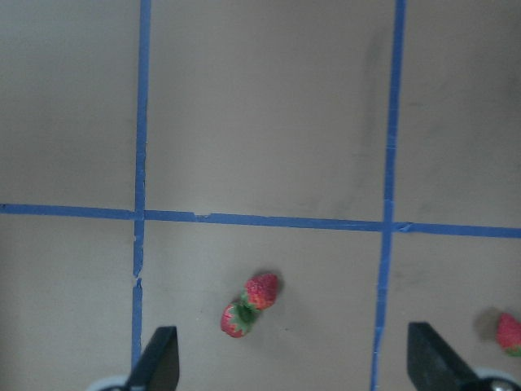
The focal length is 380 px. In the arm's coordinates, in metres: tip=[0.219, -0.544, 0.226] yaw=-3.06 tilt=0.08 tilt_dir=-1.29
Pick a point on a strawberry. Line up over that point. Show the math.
Strawberry: at (509, 327)
Where the gripper would land: (280, 251)
Offset right in the image ≈ 0.215 m
Offset up in the image ≈ -0.075 m
Image right, in the arm's axes = (cos(yaw), sin(yaw)) = (cos(-3.06), sin(-3.06)) = (-0.997, -0.082)
Image up, in the arm's axes = (-sin(yaw), cos(yaw)) = (0.082, -0.997)
Move = offset right × image right + offset up × image up = 0.215 × (-0.997, -0.082) + (-0.075) × (0.082, -0.997) = (-0.221, 0.057) m
Goal = tip + move = (0.219, -0.544) + (-0.221, 0.057) = (-0.002, -0.487) m
Length of the move = √((-0.221)² + 0.057²) = 0.228 m
Already lined up (within 0.02 m)? 0.228 ≥ 0.02, so no
